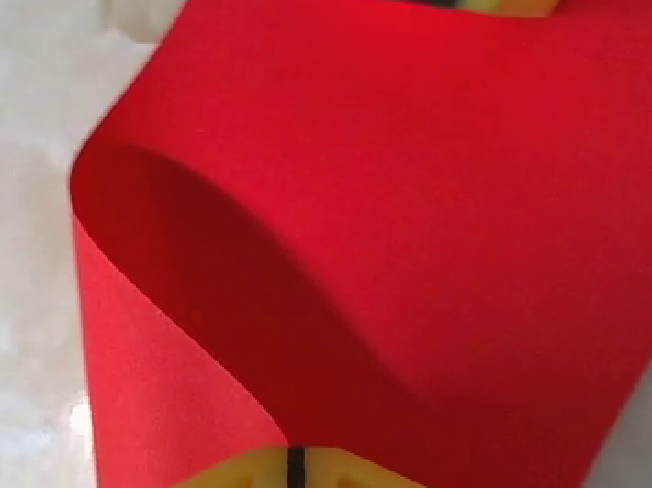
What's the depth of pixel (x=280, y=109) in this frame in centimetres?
12.4 cm
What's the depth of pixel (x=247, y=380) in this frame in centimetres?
12.0 cm
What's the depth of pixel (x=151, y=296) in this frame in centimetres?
12.2 cm
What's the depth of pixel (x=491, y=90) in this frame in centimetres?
11.3 cm
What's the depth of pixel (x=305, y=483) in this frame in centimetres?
8.1 cm
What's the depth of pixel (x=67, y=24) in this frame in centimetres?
14.3 cm
